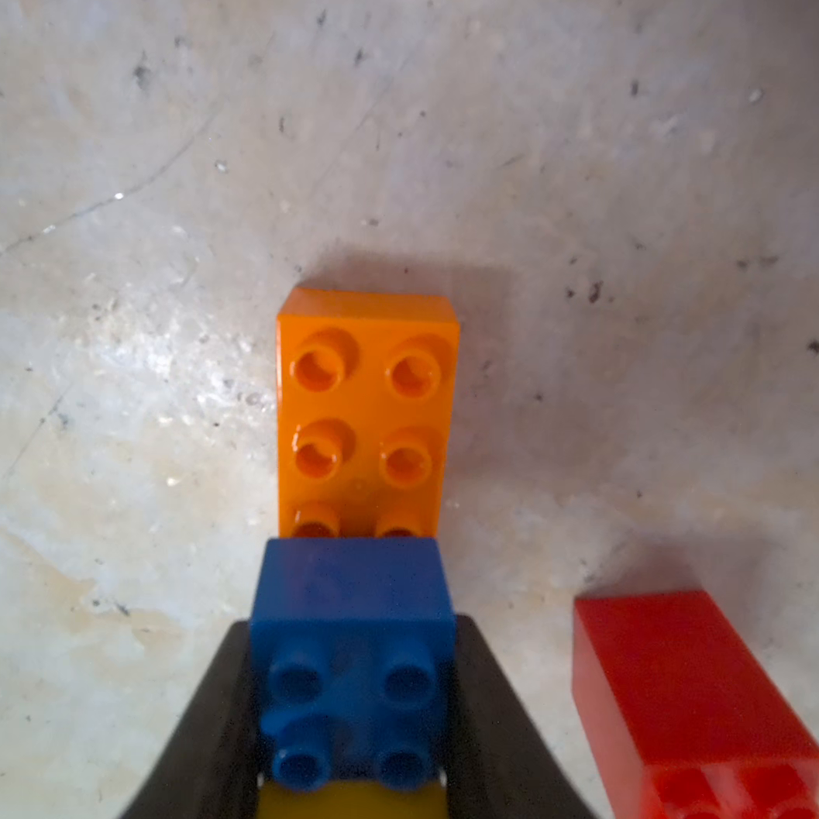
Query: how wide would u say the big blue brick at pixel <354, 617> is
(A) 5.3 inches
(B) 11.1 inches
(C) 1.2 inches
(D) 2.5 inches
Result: C
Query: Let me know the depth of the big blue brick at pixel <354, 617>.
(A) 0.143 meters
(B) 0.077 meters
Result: B
